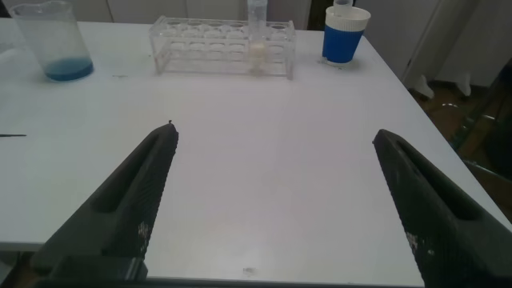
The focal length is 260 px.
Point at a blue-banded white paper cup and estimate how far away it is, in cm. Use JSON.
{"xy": [346, 24], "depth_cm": 44.0}
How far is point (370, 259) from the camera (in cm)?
22.5
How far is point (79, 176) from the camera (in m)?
0.285
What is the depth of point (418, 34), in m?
1.376
